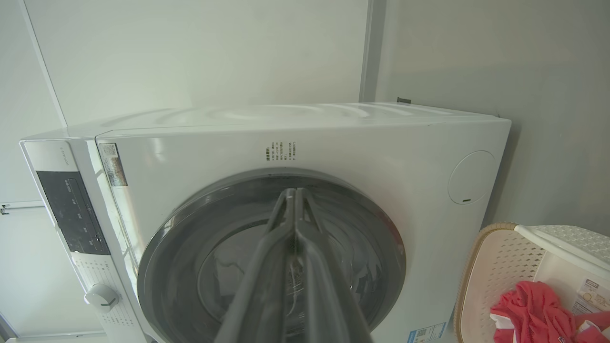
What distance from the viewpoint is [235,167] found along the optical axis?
372 millimetres

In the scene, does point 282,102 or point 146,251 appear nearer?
point 146,251

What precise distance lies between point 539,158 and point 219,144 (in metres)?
0.546

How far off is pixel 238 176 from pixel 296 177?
88mm

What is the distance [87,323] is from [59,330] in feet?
0.529

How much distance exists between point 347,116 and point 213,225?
321 millimetres

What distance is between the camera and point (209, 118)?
443 millimetres

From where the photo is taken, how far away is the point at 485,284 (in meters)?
0.415

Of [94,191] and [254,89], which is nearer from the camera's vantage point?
[94,191]

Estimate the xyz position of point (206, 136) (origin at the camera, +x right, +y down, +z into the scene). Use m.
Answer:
(-0.146, -0.078, 0.348)

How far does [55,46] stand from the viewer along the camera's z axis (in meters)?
0.729

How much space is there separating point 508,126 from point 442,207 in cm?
18.7

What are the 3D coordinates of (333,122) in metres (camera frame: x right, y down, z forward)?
(0.048, -0.116, 0.407)

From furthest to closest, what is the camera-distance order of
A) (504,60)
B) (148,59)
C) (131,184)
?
(148,59) → (504,60) → (131,184)

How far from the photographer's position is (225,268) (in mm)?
446

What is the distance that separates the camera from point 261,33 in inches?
32.29

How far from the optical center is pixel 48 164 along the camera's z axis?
1.117ft

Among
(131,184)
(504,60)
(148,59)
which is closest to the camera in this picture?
(131,184)

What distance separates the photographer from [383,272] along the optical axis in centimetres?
46.2

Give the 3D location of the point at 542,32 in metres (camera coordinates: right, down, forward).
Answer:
(0.404, -0.269, 0.378)

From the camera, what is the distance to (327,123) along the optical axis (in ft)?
1.304

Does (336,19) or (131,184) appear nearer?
(131,184)

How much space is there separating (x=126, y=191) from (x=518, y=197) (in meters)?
0.695
